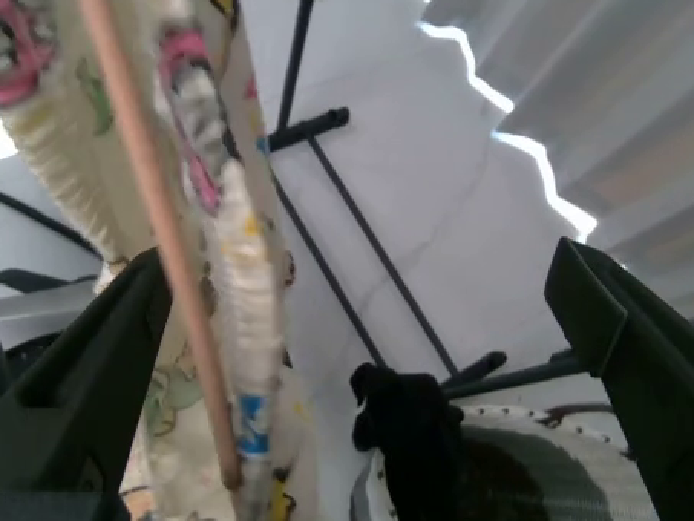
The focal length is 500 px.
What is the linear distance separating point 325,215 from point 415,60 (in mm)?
562

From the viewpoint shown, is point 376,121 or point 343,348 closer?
point 343,348

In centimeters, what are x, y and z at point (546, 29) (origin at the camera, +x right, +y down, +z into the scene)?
(47.8, -55.4, 121.2)

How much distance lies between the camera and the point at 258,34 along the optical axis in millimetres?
1348

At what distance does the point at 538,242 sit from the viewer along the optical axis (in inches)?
51.98

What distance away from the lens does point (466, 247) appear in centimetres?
127.8

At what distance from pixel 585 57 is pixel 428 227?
1.710ft

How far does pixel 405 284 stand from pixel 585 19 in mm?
709

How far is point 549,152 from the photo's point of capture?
1.350 metres

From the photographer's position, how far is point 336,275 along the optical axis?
3.864ft

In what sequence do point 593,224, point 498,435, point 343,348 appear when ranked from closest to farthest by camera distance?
point 498,435, point 343,348, point 593,224

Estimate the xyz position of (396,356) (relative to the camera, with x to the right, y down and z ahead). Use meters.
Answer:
(0.113, 0.221, 1.150)

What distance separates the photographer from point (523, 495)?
3.218 feet

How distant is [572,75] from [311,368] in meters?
0.917

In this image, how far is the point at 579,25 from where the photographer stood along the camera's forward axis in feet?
3.693

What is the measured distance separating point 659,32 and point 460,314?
27.84 inches

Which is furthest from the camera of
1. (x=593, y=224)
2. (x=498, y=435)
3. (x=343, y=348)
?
(x=593, y=224)

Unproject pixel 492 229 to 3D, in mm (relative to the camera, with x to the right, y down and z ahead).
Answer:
(378, -82, 1308)

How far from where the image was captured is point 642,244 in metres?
1.218

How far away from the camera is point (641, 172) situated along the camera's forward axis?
3.829 feet

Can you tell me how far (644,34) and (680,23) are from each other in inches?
2.91

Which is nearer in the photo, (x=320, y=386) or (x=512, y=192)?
(x=320, y=386)
